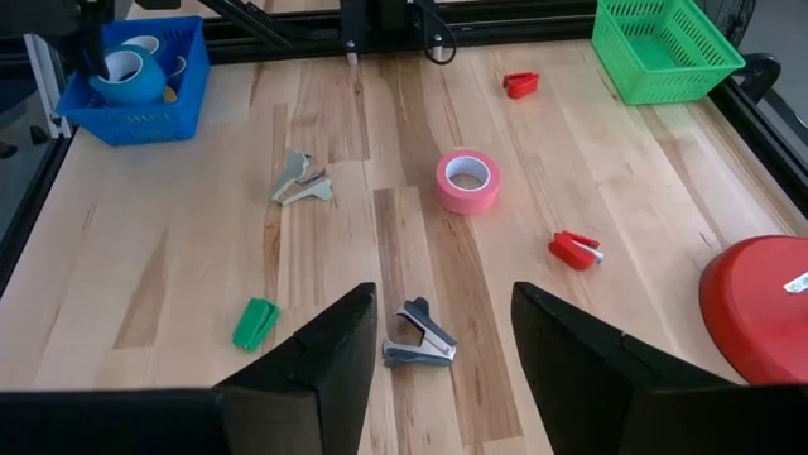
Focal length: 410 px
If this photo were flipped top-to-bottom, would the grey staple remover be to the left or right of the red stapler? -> left
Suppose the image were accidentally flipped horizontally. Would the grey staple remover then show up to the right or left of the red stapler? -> right
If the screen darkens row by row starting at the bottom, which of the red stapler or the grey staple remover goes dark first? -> the grey staple remover
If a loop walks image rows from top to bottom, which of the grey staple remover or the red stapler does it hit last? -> the grey staple remover
